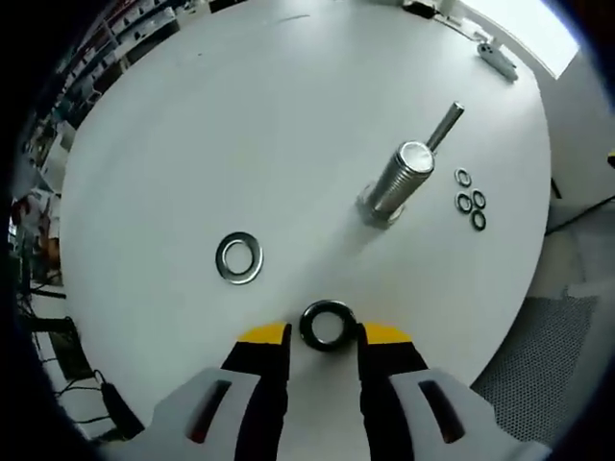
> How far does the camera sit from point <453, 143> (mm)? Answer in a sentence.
The distance from the camera to point <453, 143> is 157 millimetres.
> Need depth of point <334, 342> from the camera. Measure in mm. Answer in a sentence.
The estimated depth of point <334, 342> from the camera is 121 millimetres.
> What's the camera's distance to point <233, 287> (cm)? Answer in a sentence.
In camera coordinates, point <233, 287> has a depth of 13.0 centimetres.
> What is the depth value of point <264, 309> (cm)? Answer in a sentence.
Point <264, 309> is at a depth of 12.7 centimetres.
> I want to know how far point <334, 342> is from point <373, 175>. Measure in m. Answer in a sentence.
From point <334, 342> to point <373, 175> it is 0.123 metres.
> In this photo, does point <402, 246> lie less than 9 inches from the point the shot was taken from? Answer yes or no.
yes
